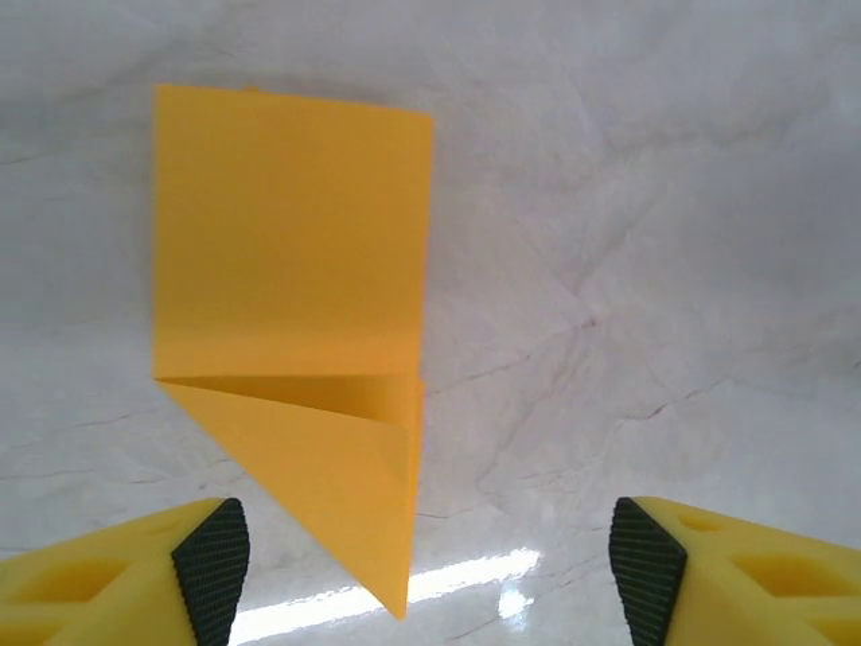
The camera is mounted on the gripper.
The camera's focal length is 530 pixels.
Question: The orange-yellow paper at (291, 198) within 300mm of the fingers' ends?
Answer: Yes.

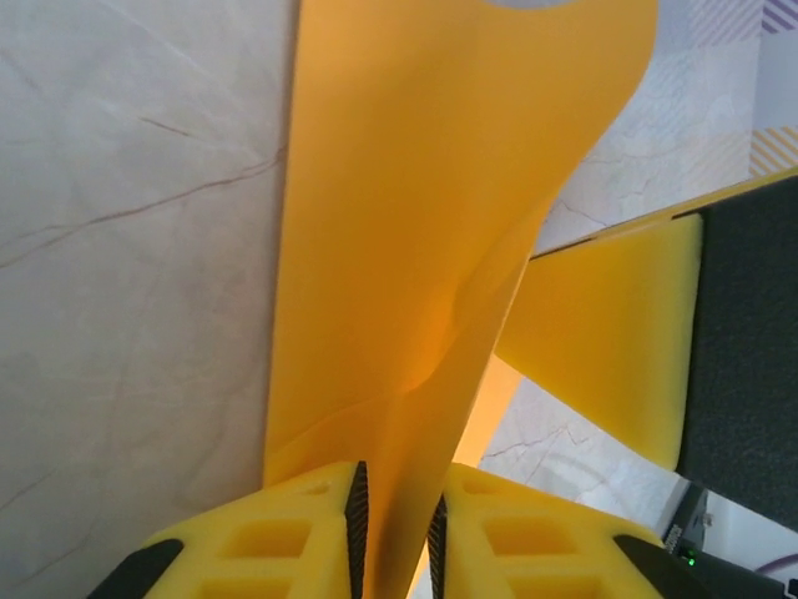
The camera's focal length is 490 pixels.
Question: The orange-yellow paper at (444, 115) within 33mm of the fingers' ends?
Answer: No.

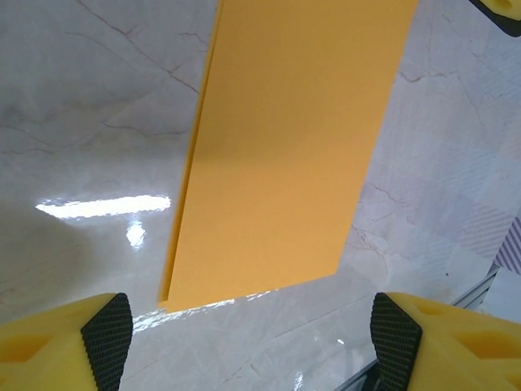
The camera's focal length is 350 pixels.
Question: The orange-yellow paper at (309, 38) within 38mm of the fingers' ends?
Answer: No.

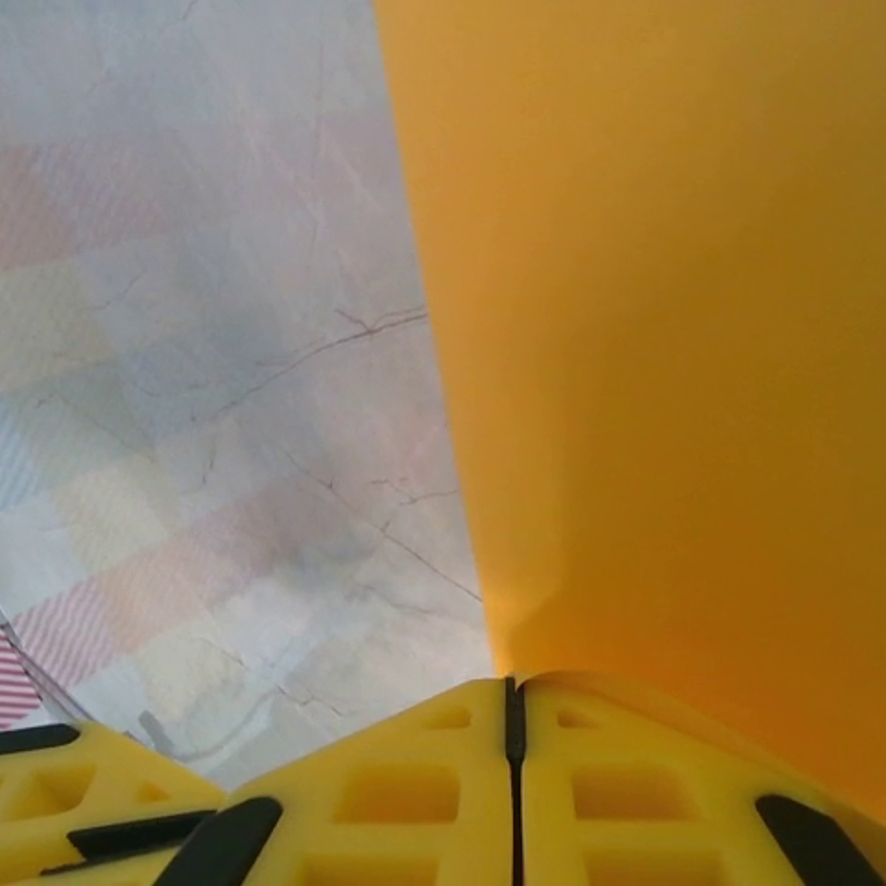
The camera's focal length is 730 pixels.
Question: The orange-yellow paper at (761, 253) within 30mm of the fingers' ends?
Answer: No.

